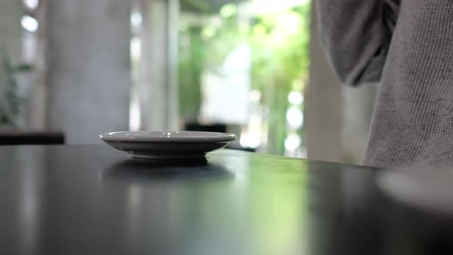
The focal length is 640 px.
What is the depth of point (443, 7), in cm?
85.2
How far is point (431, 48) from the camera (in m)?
0.863
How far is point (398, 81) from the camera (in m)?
0.897
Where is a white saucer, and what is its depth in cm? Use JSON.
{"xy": [166, 144], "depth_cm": 69.0}
